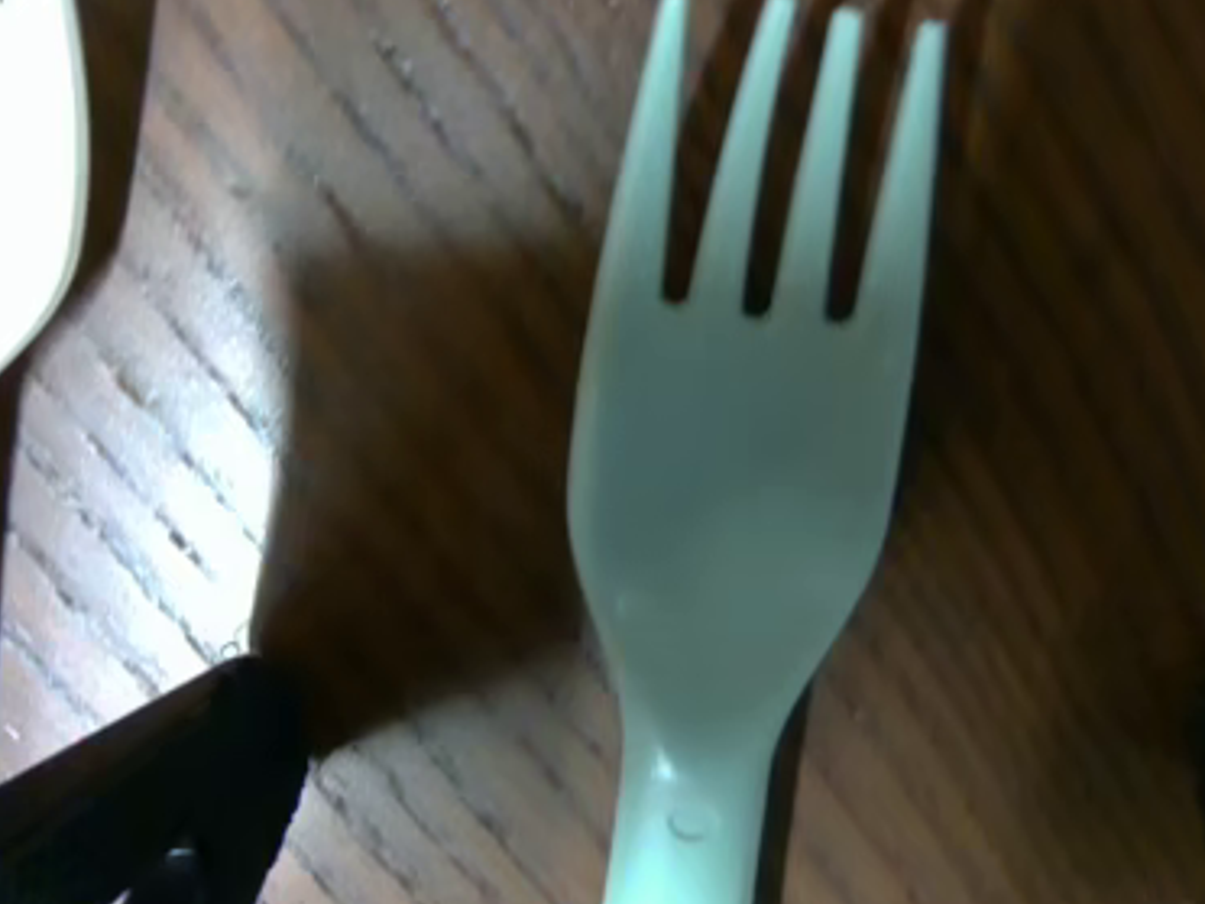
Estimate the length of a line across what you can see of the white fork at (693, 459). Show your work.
Real size ~ 2.6 cm
Endpoints: (573, 440), (893, 491)
Size in the image = sqrt((893 - 573)**2 + (491 - 440)**2) = 324 px
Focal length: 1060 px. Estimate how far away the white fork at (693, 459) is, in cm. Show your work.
Distance = focal length * real size / size in the image = 1060 * 2.6 / 324 = 8.5 cm
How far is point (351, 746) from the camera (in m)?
0.097
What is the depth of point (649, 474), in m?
0.083
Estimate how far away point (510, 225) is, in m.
0.082
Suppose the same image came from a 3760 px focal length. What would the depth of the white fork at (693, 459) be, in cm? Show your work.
Distance = focal length * real size / size in the image = 3760 * 2.6 / 324 = 30.2 cm
